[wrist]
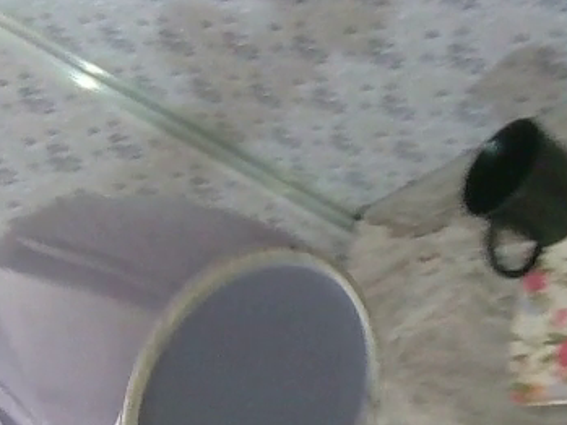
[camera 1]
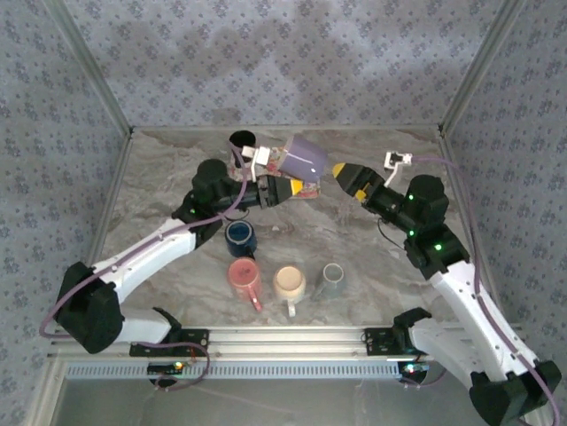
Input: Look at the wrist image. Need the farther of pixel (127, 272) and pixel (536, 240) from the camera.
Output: pixel (536, 240)
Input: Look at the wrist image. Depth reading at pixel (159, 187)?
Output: 90.4cm
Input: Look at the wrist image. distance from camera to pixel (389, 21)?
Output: 67.9cm
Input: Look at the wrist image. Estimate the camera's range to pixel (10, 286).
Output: 15.0cm
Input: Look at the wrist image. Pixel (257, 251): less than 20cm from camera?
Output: yes
